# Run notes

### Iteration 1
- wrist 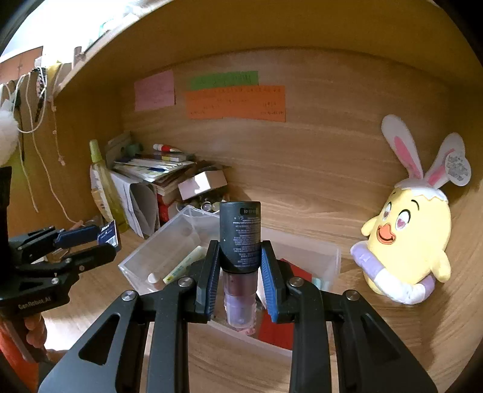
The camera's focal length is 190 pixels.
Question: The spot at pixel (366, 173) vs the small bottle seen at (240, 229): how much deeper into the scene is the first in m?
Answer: 0.162

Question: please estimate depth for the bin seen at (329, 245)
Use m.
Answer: 0.232

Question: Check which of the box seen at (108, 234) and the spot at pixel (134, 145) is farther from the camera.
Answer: spot at pixel (134, 145)


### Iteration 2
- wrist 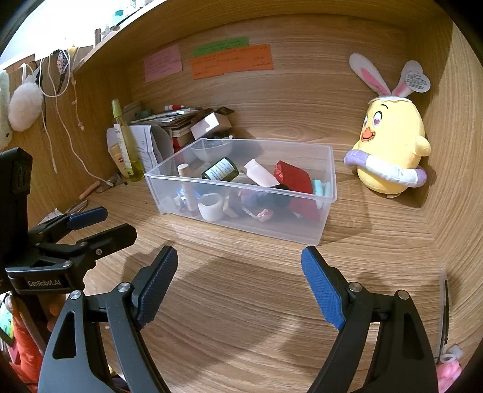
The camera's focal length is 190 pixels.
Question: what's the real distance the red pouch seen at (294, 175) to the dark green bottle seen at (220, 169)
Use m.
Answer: 0.120

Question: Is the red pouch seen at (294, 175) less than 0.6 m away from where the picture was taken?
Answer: yes

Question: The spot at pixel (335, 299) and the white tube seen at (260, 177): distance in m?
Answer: 0.249

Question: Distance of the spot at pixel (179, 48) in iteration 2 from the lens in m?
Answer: 0.356

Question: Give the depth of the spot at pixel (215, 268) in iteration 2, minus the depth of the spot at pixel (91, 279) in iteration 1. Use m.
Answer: -0.046

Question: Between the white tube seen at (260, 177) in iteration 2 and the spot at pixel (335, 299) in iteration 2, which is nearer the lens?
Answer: spot at pixel (335, 299) in iteration 2

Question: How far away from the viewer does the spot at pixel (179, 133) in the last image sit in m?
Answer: 0.393

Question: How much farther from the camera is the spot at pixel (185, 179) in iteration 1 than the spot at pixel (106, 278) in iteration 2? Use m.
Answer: 0.141

